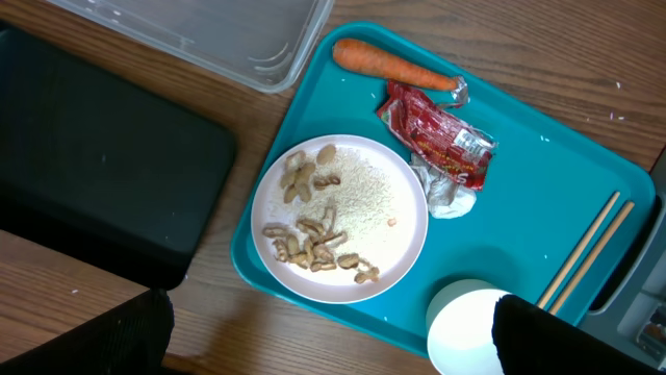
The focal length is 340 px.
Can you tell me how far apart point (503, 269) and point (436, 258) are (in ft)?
0.27

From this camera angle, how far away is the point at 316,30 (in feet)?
1.08

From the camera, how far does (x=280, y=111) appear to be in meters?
0.35

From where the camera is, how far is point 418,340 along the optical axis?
0.41 m

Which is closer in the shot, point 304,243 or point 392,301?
point 304,243

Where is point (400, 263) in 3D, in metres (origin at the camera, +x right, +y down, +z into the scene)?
(0.074, 0.084, 0.380)

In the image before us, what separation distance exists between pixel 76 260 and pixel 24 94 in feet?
0.60

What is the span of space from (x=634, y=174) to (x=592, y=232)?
0.251 feet

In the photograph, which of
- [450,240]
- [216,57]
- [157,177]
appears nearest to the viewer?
[216,57]

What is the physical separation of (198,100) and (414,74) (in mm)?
220

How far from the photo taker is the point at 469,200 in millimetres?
346

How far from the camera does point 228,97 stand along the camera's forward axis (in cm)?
34.7

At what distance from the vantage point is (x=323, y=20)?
1.080 ft

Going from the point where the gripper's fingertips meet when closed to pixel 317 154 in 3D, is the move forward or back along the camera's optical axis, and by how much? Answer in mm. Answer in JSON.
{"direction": "forward", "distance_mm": 259}

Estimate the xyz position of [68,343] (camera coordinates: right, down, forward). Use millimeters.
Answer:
(-50, 29, 63)

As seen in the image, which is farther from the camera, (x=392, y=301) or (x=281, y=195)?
(x=392, y=301)

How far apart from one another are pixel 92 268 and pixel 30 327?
107 millimetres

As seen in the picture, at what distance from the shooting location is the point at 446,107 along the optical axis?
13.96 inches

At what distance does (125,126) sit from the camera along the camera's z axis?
0.35 metres

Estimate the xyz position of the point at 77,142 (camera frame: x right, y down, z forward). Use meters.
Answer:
(-0.267, -0.048, 0.348)

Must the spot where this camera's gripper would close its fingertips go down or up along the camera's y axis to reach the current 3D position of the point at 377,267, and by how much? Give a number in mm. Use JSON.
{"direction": "down", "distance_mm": 56}

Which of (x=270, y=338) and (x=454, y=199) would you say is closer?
(x=454, y=199)

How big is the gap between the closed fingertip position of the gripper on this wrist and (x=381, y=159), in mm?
272

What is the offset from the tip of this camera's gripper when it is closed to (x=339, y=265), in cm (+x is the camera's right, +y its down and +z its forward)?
(0.8, 5.2, 28.3)

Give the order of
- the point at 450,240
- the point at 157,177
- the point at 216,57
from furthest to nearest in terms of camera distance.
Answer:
the point at 450,240 → the point at 157,177 → the point at 216,57

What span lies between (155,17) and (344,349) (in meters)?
0.42

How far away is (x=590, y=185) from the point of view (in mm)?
381
